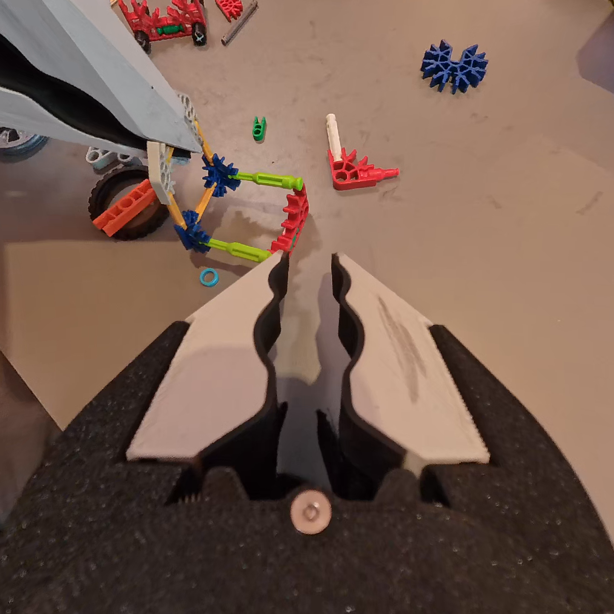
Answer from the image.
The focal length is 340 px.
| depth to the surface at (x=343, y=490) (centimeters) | 15.0 |
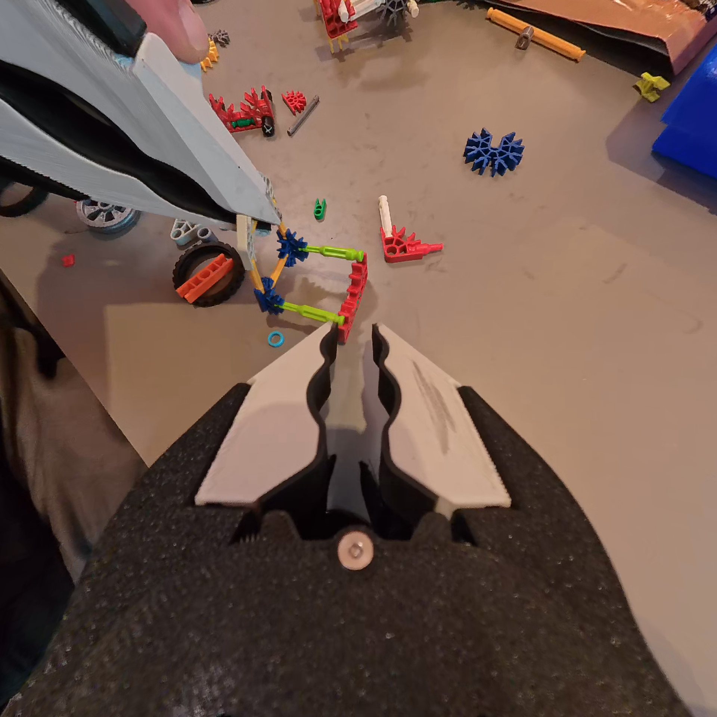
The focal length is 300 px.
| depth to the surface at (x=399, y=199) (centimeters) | 20.3 |
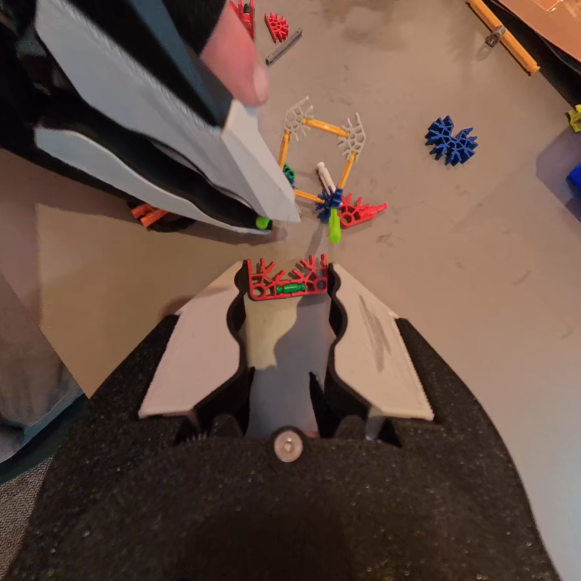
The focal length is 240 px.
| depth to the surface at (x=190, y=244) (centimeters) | 15.2 |
